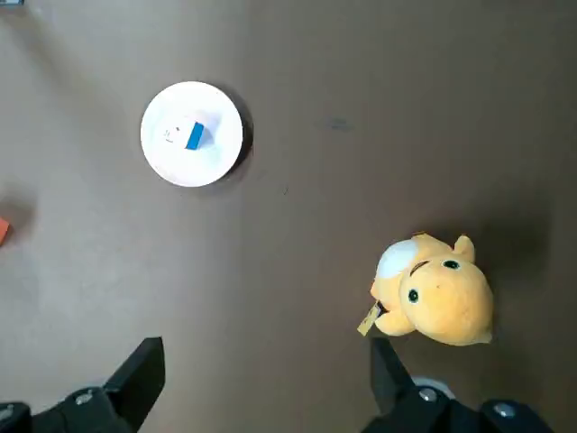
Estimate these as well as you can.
How far does the camera sit from the point at <306, 160> in centimetres? Leave out the unit.
62.3

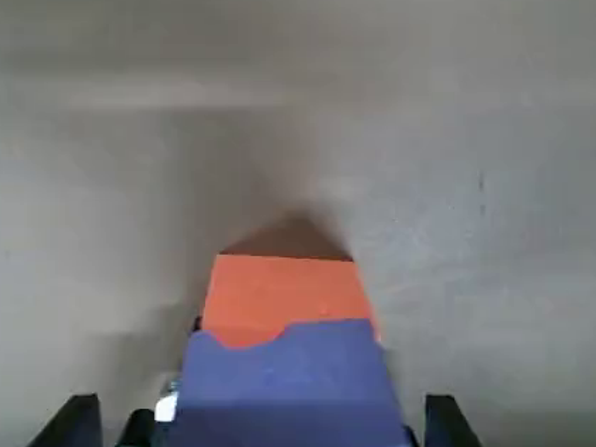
How far does the camera sit from the point at <472, 225> in centimetres? Leave out the unit.
23.3

